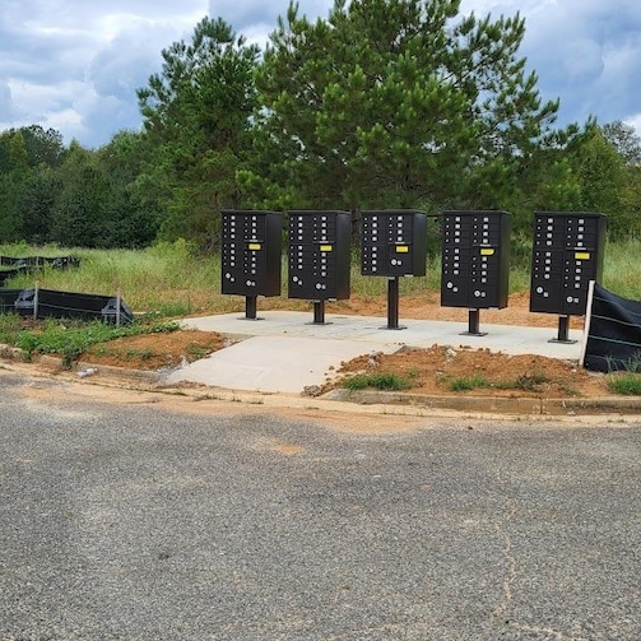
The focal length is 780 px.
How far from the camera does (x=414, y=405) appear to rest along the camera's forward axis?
8228 millimetres

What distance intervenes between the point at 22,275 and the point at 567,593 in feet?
65.0

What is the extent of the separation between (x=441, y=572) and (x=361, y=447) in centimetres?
263

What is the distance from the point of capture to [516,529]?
4.44 meters

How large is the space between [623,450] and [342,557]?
10.8ft

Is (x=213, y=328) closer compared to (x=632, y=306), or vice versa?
(x=632, y=306)

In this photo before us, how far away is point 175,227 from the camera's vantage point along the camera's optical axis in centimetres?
3290

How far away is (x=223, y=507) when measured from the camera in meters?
4.88

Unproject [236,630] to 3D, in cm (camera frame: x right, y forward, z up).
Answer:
(-35, 328, -129)

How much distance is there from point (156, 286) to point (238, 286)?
6.86m

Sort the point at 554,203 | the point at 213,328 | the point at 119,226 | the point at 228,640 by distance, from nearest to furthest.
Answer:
1. the point at 228,640
2. the point at 213,328
3. the point at 554,203
4. the point at 119,226

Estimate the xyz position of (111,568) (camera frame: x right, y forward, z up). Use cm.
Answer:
(-104, 394, -124)

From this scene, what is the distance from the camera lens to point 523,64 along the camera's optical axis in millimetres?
22735

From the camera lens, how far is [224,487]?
532cm

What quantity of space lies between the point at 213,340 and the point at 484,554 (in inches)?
304

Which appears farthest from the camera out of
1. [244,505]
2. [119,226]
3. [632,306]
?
[119,226]

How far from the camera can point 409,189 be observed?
21.8m

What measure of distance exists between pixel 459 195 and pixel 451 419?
1484cm

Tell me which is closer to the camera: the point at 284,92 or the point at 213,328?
the point at 213,328

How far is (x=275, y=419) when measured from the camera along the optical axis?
7590 millimetres

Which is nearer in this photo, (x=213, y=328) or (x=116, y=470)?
(x=116, y=470)

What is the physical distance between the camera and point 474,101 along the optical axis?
22794mm

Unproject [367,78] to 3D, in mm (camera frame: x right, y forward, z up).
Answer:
(1316, 21745, 6736)
